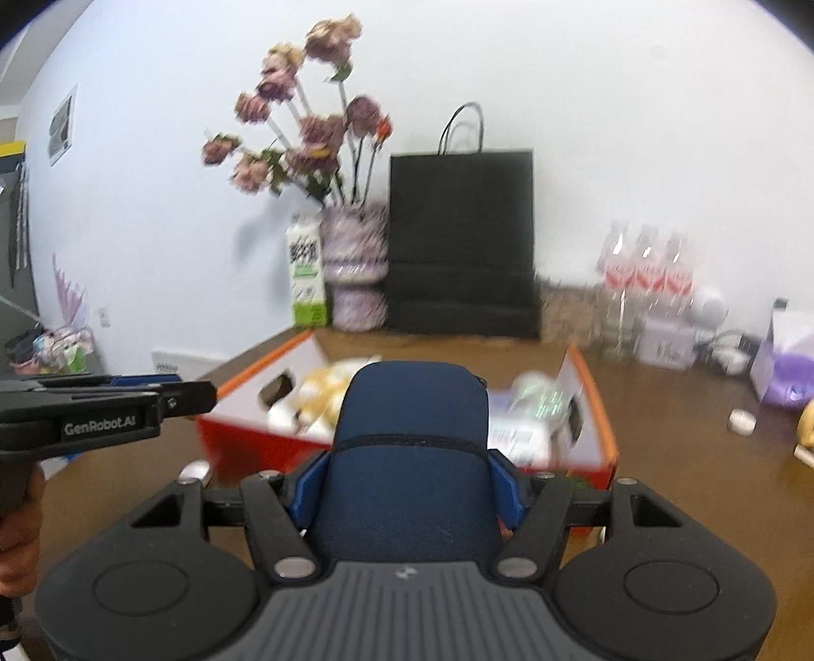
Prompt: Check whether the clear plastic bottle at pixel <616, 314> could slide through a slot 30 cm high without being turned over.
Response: yep

